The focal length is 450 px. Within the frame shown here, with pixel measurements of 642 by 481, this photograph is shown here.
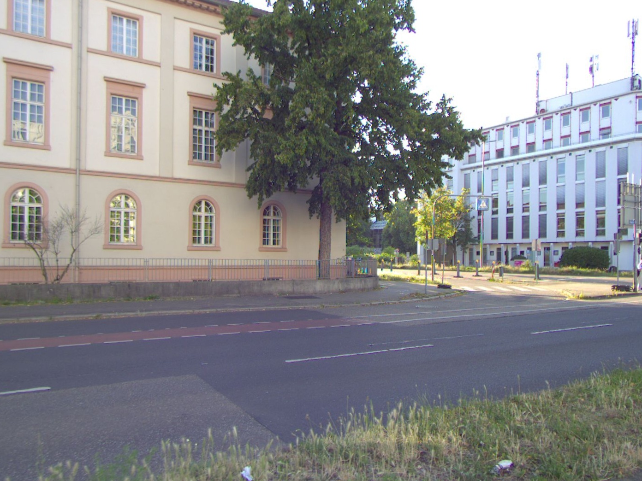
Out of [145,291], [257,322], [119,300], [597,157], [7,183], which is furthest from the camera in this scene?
[597,157]

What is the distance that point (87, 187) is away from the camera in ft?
60.3

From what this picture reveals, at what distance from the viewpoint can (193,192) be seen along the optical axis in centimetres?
2063

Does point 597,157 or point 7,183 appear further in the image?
point 597,157

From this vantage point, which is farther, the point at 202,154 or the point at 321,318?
the point at 202,154

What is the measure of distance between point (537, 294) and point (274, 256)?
1232 cm

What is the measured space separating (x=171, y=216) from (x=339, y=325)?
1256 cm

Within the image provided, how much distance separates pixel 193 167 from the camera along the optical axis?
2082 centimetres

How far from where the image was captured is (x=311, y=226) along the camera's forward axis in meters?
24.0

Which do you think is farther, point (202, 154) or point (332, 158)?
point (202, 154)

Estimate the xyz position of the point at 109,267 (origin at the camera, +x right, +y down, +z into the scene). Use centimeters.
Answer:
(-889, 111, 1869)

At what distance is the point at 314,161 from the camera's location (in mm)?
17838

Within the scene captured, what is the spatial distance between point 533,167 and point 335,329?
65081mm

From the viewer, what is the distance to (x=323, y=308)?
14.0 meters

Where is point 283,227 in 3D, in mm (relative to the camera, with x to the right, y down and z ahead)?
(-1922, -607, 23083)

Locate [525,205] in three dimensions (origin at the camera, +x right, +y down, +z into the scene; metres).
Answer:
(29.30, -4.74, 66.75)

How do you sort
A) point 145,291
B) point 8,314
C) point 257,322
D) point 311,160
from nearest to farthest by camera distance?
1. point 257,322
2. point 8,314
3. point 145,291
4. point 311,160

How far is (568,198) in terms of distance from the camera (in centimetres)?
6235

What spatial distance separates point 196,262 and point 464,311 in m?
12.4

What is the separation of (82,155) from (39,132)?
172 cm

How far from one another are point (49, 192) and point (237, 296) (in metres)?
8.86

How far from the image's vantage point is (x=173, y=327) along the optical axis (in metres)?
9.65

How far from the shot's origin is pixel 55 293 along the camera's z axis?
14082 millimetres
